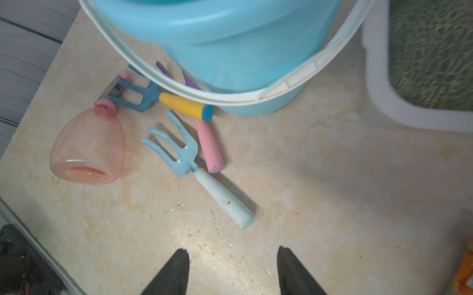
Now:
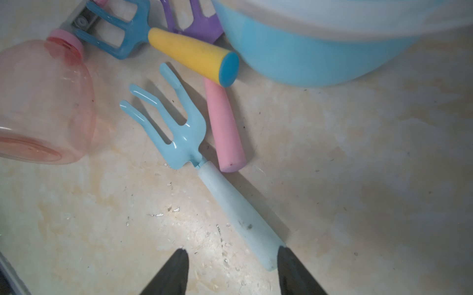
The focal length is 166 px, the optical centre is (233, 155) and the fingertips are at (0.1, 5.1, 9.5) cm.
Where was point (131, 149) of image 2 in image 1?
[150, 168]
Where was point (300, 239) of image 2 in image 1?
[264, 209]
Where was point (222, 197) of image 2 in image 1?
[211, 188]
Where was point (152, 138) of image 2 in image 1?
[164, 158]
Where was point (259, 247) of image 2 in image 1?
[235, 214]
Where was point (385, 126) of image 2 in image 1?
[303, 132]
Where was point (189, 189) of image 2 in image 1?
[191, 189]
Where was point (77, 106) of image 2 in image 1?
[113, 144]
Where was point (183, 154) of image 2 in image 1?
[185, 166]
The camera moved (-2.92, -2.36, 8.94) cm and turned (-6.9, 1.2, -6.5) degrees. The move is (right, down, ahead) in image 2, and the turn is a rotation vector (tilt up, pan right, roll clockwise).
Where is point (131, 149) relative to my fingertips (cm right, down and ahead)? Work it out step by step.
In image 1: (150, 168)
Lens distortion: small
Corrected for the turn = (150, 168) rotated by (6.9, -1.2, 6.5) degrees = (146, 138)
Shift in x = 146 - 131 = 15 px
Pixels from centre = 146 - 233 = -87 px
Depth = (focal length · move right - pixels from centre · move ahead) / shift = (166 · (-2.92) - (-87) · 8.94) / 15 = (-484.72 - (-777.78)) / 15 = 293.06 / 15 = 19.5 cm
Right of the camera = (x - centre x) · depth / focal length = (131 - 233) · 19.5 / 166 = -12.0 cm
Down from the camera = (y - centre y) · depth / focal length = (149 - 155) · 19.5 / 166 = -0.7 cm
Offset = (right, down, depth) - fingertips = (-12.0, -0.7, 19.5) - (0.1, 5.1, 9.5) = (-12.1, -5.8, 10.0) cm
Is that point where the fingertips would close? no
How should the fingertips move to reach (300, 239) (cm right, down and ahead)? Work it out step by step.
In image 1: (264, 209)
Lens distortion: small
Corrected for the turn = (264, 209) rotated by (6.9, -1.2, 6.5) degrees = (255, 190)
Shift in y = 190 - 239 = -49 px
Pixels from centre = 190 - 155 = 35 px
Depth = (focal length · move down - pixels from centre · move ahead) / shift = (166 · (-2.36) - 35 · 8.94) / (-49) = (-391.76 - 312.9) / (-49) = -704.66 / (-49) = 14.4 cm
Right of the camera ≈ 5.9 cm
Down from the camera ≈ 6.8 cm
Offset = (right, down, depth) - fingertips = (5.9, 6.8, 14.4) - (0.1, 5.1, 9.5) = (5.8, 1.7, 4.9) cm
Is that point where the fingertips would close? no
